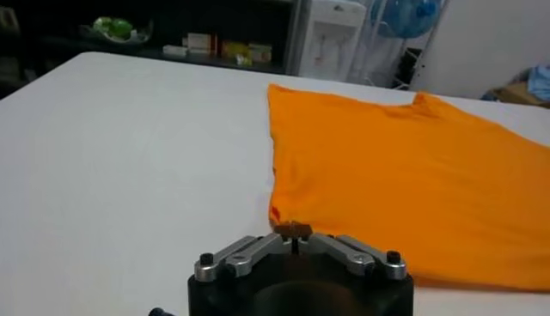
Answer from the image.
(1) Which object lies further away from the lens, pixel [196, 41] or pixel [312, 141]?
Solution: pixel [196, 41]
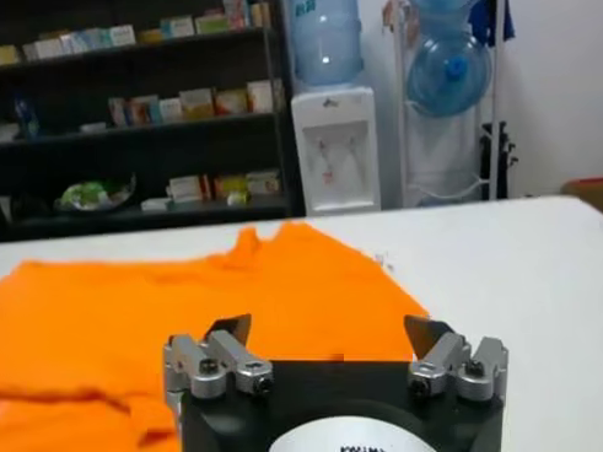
(2) Which object lies further away from the lens, pixel [281, 342] or pixel [12, 188]?
Solution: pixel [12, 188]
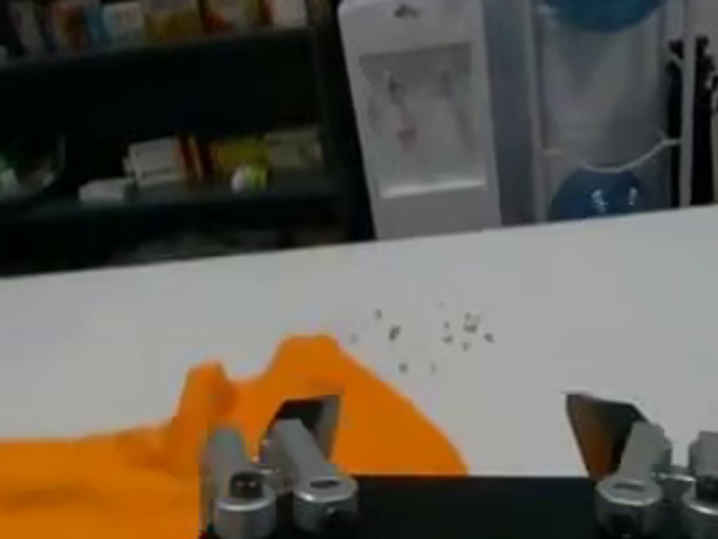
(3) Which object lies further away from the lens, pixel [158, 231] or pixel [249, 326]?
Solution: pixel [158, 231]
